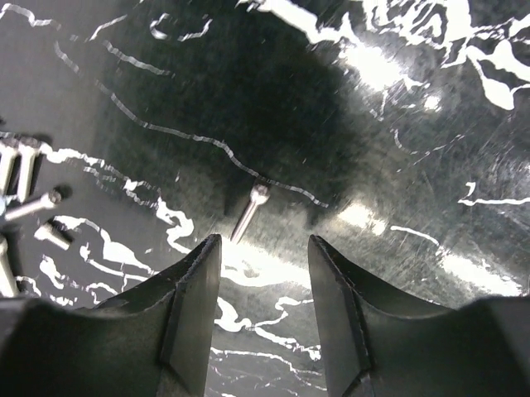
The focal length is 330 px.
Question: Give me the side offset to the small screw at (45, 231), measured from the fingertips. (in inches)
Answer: 4.5 inches to the left

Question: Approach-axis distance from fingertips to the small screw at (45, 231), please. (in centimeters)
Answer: around 1.6 centimeters

